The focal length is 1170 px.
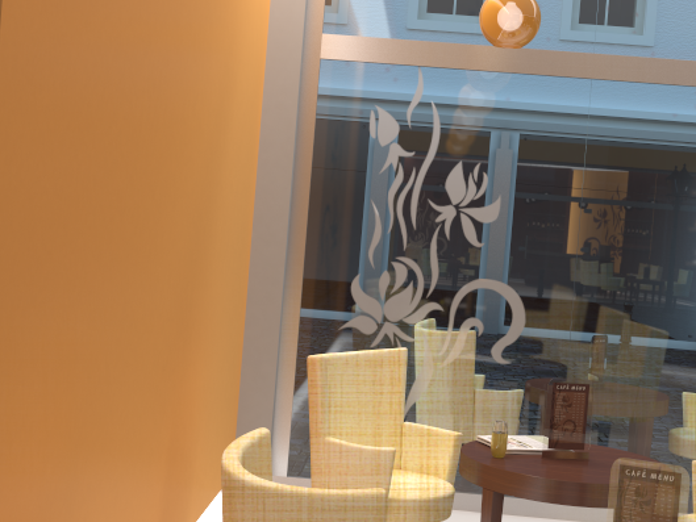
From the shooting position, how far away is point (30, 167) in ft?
9.39

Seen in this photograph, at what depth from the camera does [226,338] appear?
19.8 ft

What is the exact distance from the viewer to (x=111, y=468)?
3897mm

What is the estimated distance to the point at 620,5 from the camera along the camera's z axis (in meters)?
6.51

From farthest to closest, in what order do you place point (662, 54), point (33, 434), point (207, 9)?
point (662, 54), point (207, 9), point (33, 434)

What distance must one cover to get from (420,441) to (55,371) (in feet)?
8.30

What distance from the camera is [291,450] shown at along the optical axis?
6714mm

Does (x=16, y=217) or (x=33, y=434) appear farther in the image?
(x=33, y=434)

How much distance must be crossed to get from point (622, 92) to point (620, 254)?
0.91m

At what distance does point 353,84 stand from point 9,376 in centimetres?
408

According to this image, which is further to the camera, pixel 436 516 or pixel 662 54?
pixel 662 54

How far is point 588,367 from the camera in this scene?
659 centimetres

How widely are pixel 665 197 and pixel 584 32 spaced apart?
1.04 meters

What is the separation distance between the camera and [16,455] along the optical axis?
2.94 m

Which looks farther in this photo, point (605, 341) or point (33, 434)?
point (605, 341)

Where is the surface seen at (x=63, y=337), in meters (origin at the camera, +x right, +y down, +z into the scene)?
(-0.79, 0.21, 3.25)

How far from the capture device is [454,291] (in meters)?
6.63

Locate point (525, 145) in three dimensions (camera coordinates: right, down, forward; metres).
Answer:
(1.01, -0.66, 6.58)

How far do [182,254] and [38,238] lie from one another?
1.78 m

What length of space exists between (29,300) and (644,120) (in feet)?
14.6

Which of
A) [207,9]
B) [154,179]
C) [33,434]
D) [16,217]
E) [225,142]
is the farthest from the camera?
[225,142]

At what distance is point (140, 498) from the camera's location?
4.36 m

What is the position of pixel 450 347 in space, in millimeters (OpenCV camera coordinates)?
(584, 493, 6636)
